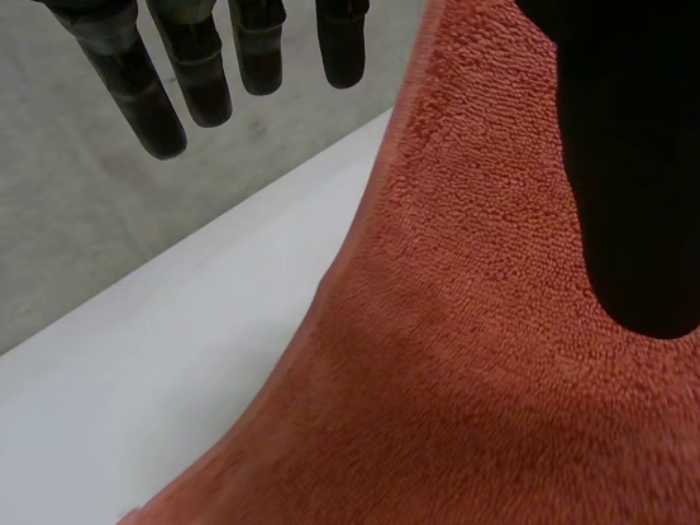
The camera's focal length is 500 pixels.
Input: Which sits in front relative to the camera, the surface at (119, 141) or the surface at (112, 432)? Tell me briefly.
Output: The surface at (112, 432).
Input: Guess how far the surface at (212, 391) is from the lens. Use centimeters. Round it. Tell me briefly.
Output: 25 cm or so.
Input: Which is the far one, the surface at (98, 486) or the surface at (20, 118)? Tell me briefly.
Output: I'd go with the surface at (20, 118).
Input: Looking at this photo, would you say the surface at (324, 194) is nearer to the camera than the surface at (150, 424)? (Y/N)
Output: N
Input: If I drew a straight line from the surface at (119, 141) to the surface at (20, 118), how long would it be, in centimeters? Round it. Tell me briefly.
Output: I'd say 9 cm.
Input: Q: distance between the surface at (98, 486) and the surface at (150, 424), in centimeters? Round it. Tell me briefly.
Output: Around 4 cm, point to point.
